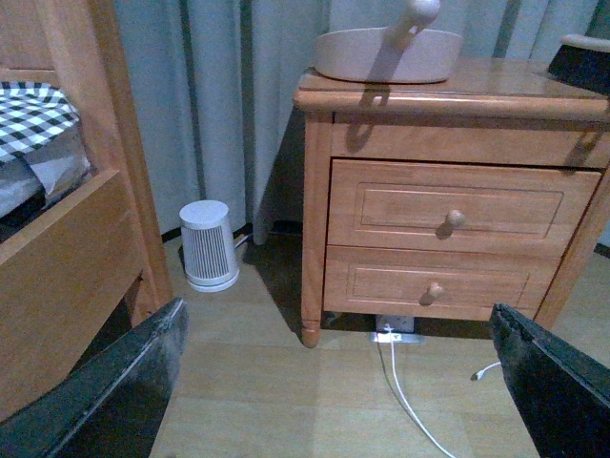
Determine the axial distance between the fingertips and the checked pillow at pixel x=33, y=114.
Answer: 32.1 cm
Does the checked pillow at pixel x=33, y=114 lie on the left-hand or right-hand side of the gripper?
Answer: left
